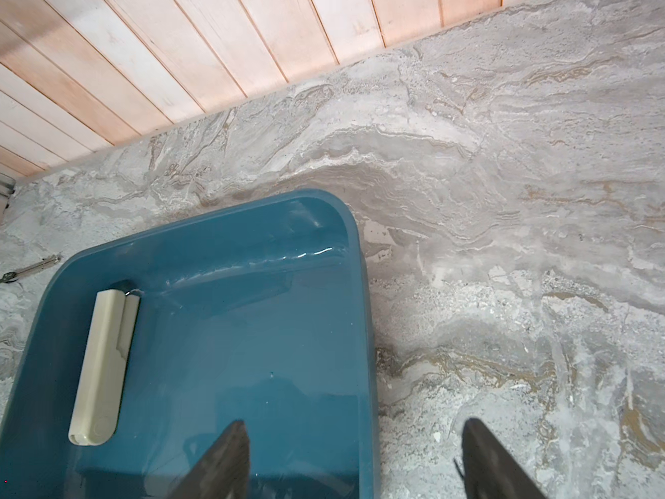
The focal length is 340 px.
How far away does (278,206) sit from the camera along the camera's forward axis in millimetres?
293

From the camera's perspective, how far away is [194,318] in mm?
367

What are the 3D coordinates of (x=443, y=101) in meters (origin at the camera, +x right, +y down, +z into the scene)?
(0.111, -0.138, 0.328)

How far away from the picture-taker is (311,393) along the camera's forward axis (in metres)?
0.288

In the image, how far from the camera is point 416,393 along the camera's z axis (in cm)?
25.3

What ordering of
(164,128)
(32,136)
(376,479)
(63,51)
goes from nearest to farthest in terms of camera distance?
(376,479) → (63,51) → (164,128) → (32,136)

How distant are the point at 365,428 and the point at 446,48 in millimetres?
350

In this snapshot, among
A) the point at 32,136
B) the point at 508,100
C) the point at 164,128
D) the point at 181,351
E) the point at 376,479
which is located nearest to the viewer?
the point at 376,479

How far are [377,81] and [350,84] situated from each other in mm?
34

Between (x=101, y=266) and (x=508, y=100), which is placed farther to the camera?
(x=101, y=266)

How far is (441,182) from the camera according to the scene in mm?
300

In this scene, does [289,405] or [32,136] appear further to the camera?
[32,136]

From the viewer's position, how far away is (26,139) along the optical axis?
0.598 m

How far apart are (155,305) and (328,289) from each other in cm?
20.9

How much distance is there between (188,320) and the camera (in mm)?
369

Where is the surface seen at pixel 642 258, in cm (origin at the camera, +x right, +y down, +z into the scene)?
(21.3, 0.6, 21.6)

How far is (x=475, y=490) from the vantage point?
0.085 m

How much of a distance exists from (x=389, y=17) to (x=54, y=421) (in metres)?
0.512

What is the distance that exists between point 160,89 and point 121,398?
366 mm

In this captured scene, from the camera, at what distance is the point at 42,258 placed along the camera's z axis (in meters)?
0.555

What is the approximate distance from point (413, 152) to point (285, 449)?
10.64 inches

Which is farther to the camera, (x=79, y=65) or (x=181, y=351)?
(x=79, y=65)

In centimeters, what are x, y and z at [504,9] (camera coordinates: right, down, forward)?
(17.9, -23.1, 33.6)
